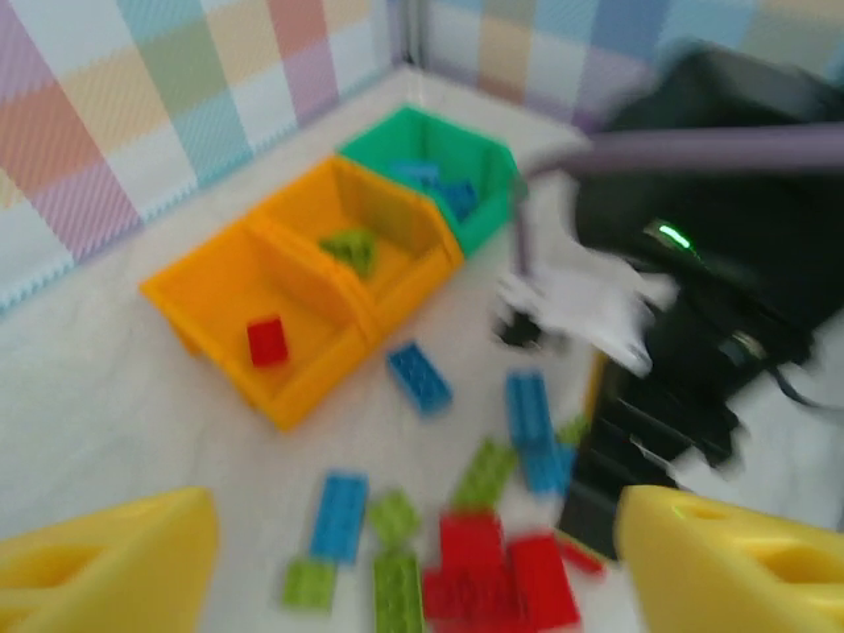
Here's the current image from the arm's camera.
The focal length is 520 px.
gripper aperture needed for the small blue lego at <532, 431>?
A: 2.0 cm B: 9.1 cm C: 5.5 cm D: 3.4 cm
D: 3.4 cm
Work out which of the small lime square brick at <309, 579> and the small blue lego at <532, 431> is closer to the camera.
A: the small lime square brick B: the small blue lego
A: the small lime square brick
Could you estimate how far the blue brick at <335, 537> is from the camera?
A: 69.5 cm B: 36.9 cm
B: 36.9 cm
Wider than 1 cm? I mean the blue brick at <335, 537>.
A: No B: Yes
B: Yes
Need the blue brick at <335, 537>'s length.
A: 6.3 cm B: 28.3 cm C: 13.3 cm
A: 6.3 cm
how big is the small blue lego at <532, 431> lengthwise
A: 3.6 cm B: 6.6 cm C: 1.9 cm D: 1.0 cm
B: 6.6 cm
If you stretched a string from the lime green lego at <488, 474> straight to the small lime square brick at <309, 579>, how long would it be?
A: 7.7 cm B: 2.0 cm C: 15.1 cm D: 4.0 cm
C: 15.1 cm
